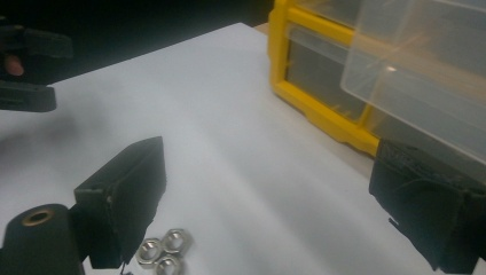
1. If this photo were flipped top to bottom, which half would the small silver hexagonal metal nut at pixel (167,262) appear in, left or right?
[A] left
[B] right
[A] left
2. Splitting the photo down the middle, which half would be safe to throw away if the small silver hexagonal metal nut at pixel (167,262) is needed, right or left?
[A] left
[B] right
[B] right
